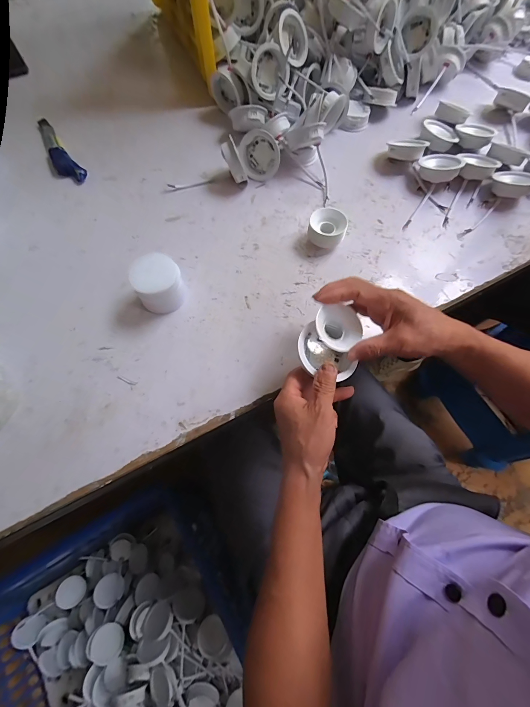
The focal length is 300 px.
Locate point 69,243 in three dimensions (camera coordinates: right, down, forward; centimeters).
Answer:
(-31.5, -17.6, 47.6)

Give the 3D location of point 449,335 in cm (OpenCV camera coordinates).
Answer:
(18.8, -1.8, 30.1)

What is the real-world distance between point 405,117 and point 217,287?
0.571m

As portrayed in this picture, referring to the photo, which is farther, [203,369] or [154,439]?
[203,369]

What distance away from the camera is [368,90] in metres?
0.606

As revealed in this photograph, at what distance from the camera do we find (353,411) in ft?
1.677

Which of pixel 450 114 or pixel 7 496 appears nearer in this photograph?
pixel 7 496

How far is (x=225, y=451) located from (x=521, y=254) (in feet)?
1.922

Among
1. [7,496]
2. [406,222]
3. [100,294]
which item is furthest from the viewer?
[406,222]

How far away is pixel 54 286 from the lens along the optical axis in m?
0.443

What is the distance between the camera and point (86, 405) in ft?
1.227

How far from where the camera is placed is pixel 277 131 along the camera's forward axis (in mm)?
525

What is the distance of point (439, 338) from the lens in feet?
0.978

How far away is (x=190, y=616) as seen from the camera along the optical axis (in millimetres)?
704

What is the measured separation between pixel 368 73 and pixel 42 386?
880 millimetres

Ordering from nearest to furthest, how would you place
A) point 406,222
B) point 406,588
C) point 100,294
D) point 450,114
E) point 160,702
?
1. point 406,588
2. point 100,294
3. point 406,222
4. point 450,114
5. point 160,702

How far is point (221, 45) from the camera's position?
1.850 ft

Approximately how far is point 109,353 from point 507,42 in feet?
3.425

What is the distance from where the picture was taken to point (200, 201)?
52.0 cm

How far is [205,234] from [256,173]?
0.161 m

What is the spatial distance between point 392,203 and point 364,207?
54 millimetres

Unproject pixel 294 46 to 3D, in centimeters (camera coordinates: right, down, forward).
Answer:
(5.6, -58.4, 56.3)

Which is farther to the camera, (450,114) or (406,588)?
(450,114)
